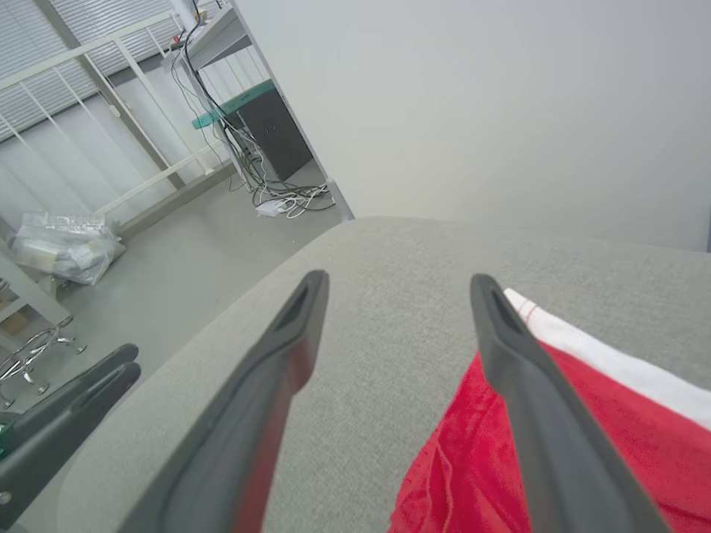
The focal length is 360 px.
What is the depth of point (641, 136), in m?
0.50
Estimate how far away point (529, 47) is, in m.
0.53
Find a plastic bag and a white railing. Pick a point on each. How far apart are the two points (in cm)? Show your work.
Plastic bag: pixel (65, 248), depth ≈ 196.8 cm
White railing: pixel (75, 53), depth ≈ 192.7 cm
Difference across the image ≈ 108.6 cm
Depth difference = 196.8 − 192.7 = 4.1 cm
Total distance = √(difference across the image² + depth difference²) = √(108.6² + 4.1²) = 108.7 cm
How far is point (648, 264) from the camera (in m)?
0.30
